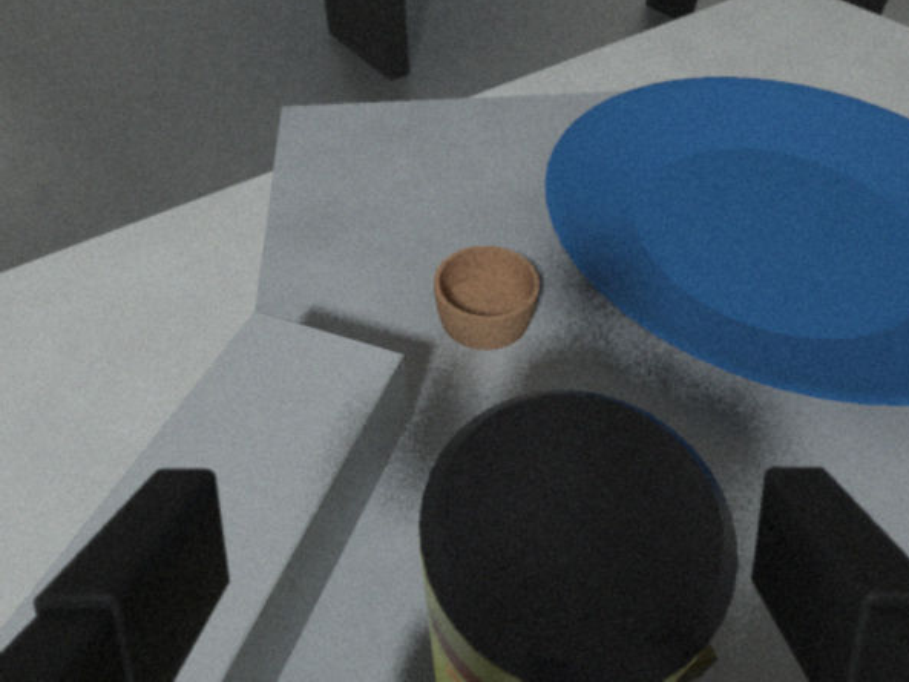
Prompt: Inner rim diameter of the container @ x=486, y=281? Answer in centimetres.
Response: 4.5

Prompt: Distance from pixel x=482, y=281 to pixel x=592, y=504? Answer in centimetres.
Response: 21.6

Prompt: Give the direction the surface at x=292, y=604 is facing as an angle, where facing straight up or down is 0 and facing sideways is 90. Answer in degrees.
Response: 90

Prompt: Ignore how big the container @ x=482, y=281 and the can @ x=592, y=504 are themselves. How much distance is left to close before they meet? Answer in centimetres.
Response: 10.6

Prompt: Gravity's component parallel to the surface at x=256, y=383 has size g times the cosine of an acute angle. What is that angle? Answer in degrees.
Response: 90

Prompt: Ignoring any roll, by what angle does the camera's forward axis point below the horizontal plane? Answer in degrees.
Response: 50

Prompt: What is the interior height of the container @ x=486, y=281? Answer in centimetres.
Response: 1.8

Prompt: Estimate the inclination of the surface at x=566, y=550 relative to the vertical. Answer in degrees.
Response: 90

